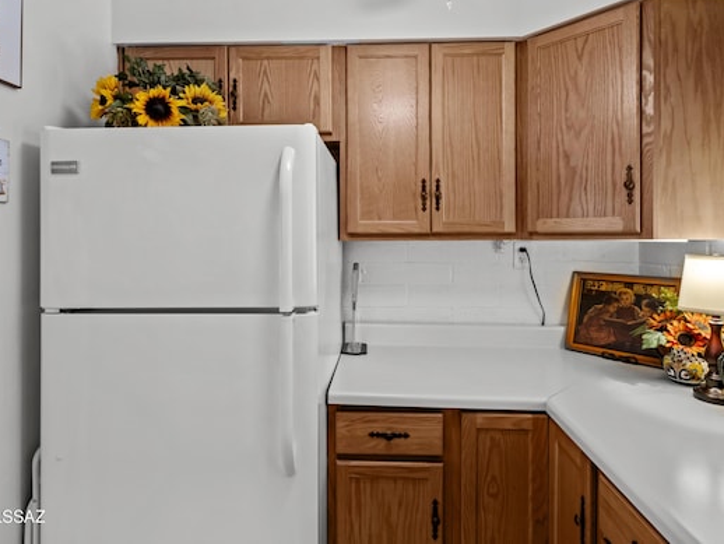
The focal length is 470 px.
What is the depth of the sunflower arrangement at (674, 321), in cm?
160.9
